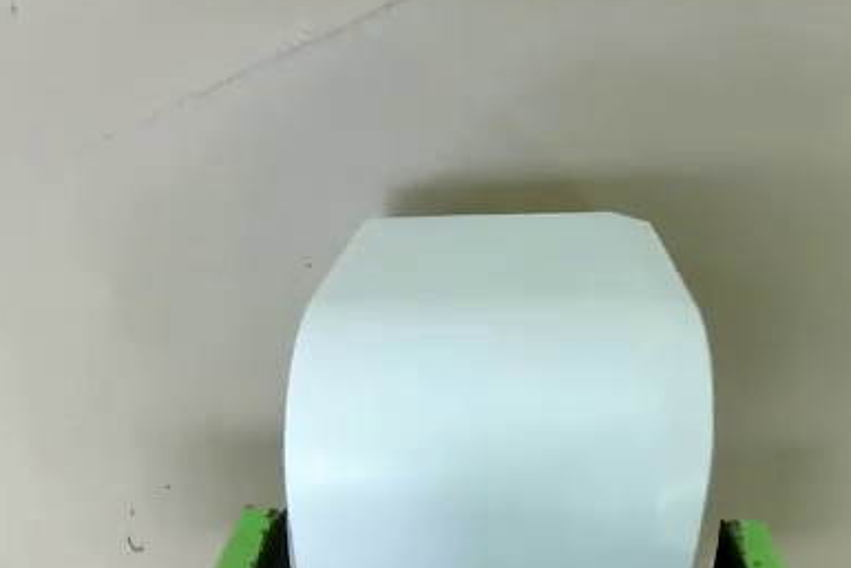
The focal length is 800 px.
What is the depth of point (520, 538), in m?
0.08
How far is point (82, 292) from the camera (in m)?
0.15
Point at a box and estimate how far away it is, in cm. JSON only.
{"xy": [498, 405], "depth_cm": 8.3}
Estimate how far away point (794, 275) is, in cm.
14.9
